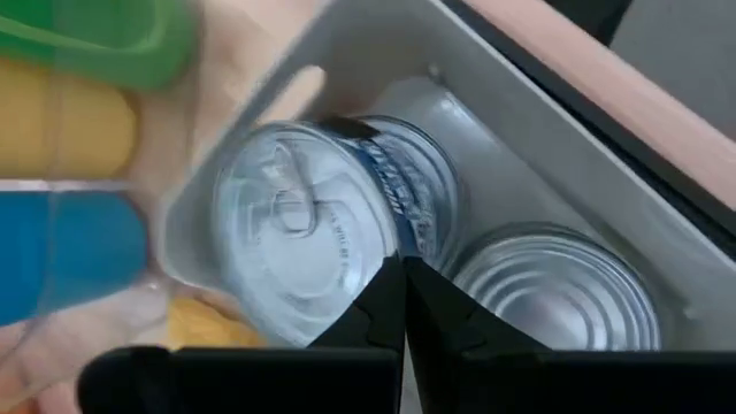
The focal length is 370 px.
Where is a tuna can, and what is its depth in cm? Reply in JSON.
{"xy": [311, 223], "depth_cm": 11.9}
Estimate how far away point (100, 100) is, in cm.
22.2
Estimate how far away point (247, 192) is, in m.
0.13
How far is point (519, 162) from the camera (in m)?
0.18
